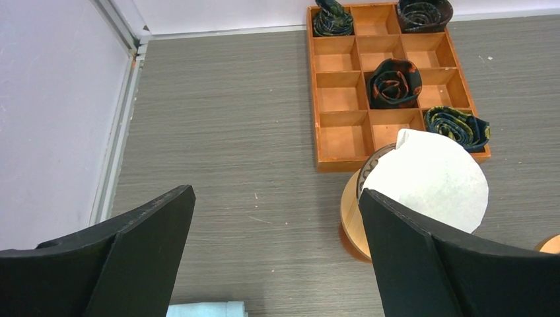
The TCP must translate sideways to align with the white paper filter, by 13.1 centimeters right.
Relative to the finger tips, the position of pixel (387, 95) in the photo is higher.
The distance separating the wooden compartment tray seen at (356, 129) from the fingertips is 38.8 centimeters.
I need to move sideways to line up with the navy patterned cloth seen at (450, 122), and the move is 27.7 centimeters right.
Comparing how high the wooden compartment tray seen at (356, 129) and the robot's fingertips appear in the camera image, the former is higher.
